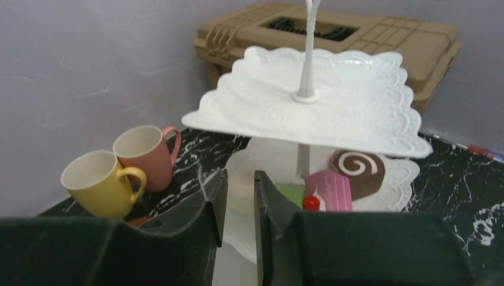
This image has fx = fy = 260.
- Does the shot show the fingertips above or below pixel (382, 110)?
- Below.
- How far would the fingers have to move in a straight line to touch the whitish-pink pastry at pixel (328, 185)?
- Roughly 0.110 m.
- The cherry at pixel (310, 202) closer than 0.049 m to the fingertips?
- No.
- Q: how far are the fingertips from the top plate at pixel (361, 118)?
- Roughly 0.092 m.
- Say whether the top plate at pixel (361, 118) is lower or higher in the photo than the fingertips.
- Higher.
